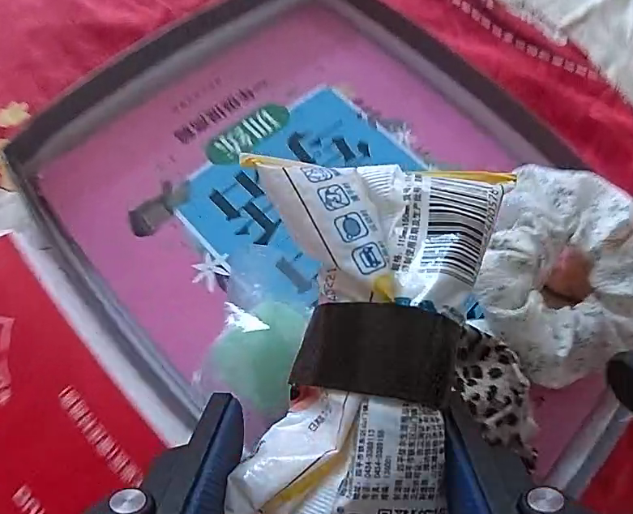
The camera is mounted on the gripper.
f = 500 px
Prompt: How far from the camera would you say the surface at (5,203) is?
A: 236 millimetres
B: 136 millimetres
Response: A

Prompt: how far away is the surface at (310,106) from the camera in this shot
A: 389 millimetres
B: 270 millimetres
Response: B

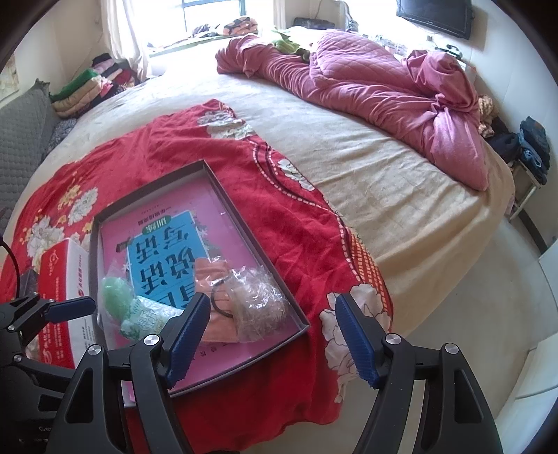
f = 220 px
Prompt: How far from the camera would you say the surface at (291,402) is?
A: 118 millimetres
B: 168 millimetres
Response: B

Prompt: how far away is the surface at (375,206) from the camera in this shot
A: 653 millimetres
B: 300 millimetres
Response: B

